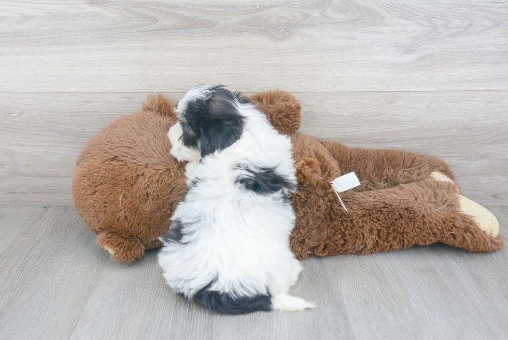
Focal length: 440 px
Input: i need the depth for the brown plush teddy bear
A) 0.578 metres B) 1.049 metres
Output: A
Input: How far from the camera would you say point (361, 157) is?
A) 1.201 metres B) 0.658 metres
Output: B
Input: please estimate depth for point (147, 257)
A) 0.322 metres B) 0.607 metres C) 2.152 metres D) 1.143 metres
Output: B
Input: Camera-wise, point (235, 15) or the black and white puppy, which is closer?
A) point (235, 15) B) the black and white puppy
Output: B
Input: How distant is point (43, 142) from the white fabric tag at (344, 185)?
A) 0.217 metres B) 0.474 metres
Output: B
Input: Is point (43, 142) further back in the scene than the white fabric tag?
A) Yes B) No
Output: A
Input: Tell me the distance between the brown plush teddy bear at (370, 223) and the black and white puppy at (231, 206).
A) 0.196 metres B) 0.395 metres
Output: A
